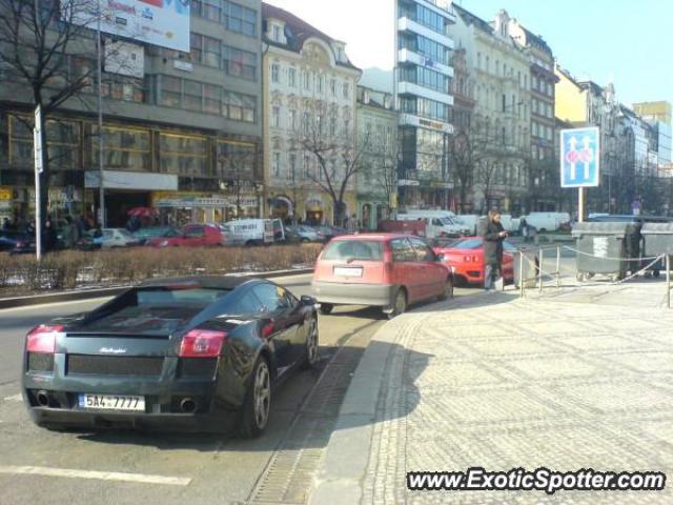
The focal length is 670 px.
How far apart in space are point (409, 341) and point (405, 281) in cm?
343

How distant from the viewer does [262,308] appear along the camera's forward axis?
655 centimetres

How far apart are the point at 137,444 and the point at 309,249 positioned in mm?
18421

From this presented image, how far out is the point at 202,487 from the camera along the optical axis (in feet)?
14.6

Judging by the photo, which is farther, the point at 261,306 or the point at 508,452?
the point at 261,306

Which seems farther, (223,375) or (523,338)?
(523,338)

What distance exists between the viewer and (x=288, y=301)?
24.4ft

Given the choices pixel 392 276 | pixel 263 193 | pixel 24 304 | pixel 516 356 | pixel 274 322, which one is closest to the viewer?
pixel 274 322

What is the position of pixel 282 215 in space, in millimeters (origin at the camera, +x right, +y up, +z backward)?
(-4387, 3024, -54312)

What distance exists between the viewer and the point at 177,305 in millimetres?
5855

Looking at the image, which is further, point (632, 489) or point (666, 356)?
point (666, 356)

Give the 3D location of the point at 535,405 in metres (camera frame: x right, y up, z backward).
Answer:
(1.70, -1.30, -5.71)

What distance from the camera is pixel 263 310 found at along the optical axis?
21.4ft

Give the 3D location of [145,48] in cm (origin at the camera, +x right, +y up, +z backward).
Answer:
(-1251, 1333, -4394)

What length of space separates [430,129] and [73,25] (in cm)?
4415

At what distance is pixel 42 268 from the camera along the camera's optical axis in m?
15.4

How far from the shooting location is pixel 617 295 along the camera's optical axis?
45.4 ft

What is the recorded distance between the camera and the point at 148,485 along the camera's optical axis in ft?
14.7

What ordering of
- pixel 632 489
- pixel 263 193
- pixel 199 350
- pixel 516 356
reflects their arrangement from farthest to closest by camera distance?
pixel 263 193 > pixel 516 356 > pixel 199 350 > pixel 632 489

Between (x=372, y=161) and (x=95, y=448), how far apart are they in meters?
53.4

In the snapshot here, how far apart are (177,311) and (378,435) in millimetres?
1948

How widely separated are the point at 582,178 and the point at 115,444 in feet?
47.7

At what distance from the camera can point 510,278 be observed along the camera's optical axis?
1873 cm
